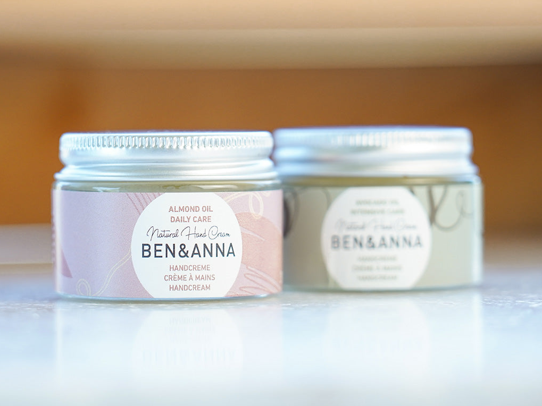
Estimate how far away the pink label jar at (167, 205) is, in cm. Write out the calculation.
Edge pixels: (51, 215), (283, 215)
Physical span ≈ 5.7 cm
Apparent span = 283 - 51 = 232 px
Focal length ≈ 1880 px
Depth = focal length × physical span / apparent span = 1880 × 5.7 / 232 = 46.2 cm
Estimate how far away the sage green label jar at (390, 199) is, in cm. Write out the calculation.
Edge pixels: (283, 208), (482, 208)
Physical span ≈ 5.1 cm
Apparent span = 482 - 283 = 199 px
Depth = focal length × physical span / apparent span = 1880 × 5.1 / 199 = 48.2 cm
